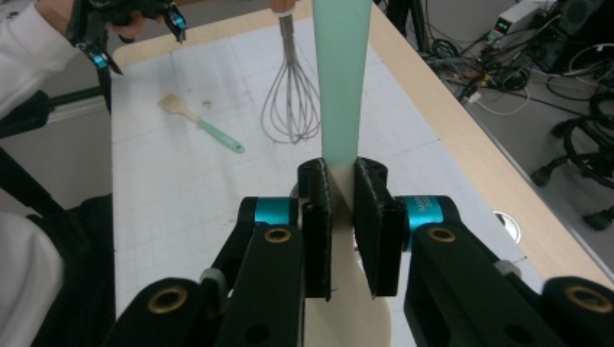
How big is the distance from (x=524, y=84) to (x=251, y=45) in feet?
4.291

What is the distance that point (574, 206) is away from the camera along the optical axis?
109.5 cm

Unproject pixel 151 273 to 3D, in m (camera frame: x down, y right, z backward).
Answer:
(0.132, -0.202, -0.406)

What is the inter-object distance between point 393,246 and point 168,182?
46.2cm

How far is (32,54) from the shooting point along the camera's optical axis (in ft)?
1.571

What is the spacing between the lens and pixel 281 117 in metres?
0.534

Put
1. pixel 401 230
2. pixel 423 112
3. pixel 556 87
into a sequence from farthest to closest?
pixel 556 87 → pixel 423 112 → pixel 401 230

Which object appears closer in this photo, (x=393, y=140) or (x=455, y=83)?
(x=393, y=140)

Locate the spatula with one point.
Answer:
(341,80)

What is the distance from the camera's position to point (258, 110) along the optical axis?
54.6 cm

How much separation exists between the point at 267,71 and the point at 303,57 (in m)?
0.078

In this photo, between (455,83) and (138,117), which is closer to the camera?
(138,117)

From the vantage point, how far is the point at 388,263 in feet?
0.262

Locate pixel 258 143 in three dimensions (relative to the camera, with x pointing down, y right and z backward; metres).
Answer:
(-0.047, -0.079, -0.508)

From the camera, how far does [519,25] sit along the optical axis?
145.3 cm

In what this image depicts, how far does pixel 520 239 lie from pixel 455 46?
4.392 ft

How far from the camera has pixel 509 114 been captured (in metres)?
1.322

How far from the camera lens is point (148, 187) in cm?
47.5
